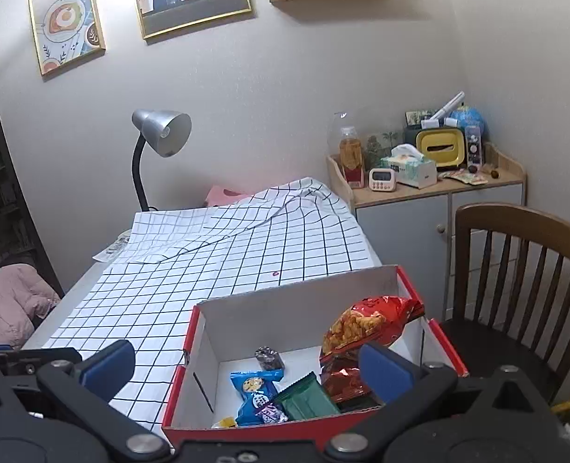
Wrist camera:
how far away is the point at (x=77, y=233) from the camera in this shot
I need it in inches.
50.5 in
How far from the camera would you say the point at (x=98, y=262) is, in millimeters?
978 mm
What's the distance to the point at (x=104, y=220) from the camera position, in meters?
1.268 m
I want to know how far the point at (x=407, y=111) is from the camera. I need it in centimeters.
116.2 cm
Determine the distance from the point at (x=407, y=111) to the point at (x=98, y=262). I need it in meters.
1.176 m
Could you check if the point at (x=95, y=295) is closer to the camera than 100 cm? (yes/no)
yes
